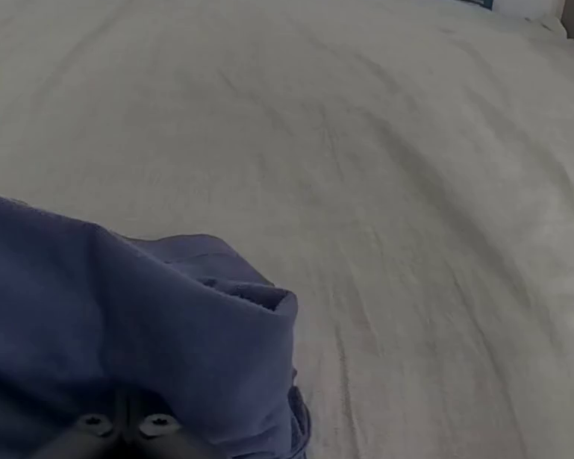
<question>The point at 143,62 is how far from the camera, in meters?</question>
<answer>Its depth is about 0.299 meters.</answer>
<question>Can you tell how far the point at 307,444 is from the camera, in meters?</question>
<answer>0.124 meters from the camera.</answer>
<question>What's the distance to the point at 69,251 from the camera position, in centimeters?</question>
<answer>That's 10.3 centimeters.</answer>
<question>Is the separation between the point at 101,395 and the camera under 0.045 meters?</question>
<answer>No.</answer>
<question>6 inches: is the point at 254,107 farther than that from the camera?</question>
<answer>Yes.</answer>
